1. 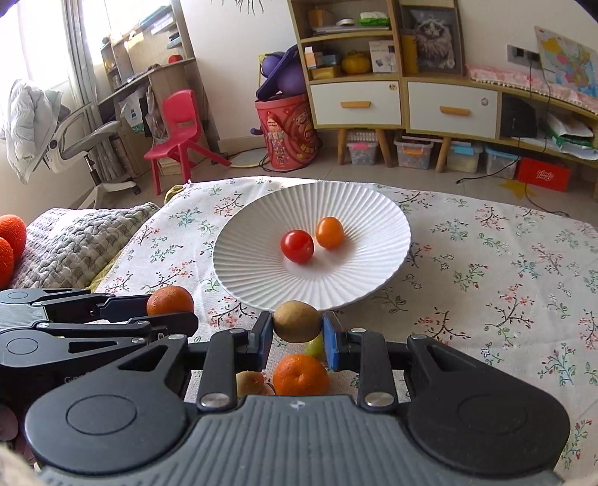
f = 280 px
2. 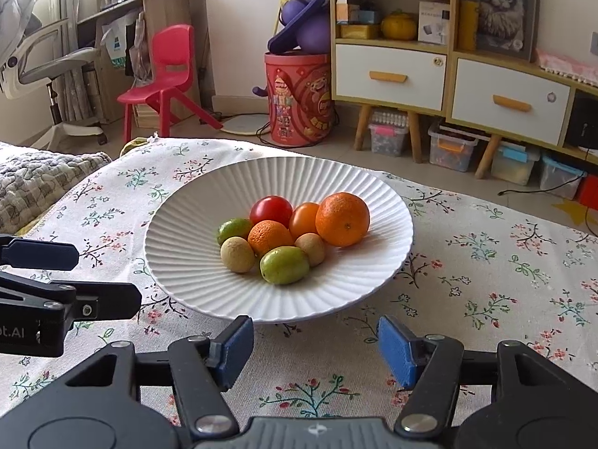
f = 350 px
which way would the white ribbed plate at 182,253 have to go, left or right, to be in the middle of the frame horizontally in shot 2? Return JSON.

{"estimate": "right"}

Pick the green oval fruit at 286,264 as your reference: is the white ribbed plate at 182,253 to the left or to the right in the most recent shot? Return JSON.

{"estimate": "left"}

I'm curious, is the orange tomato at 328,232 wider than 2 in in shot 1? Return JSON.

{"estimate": false}

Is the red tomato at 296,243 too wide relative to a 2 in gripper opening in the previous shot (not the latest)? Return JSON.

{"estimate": false}

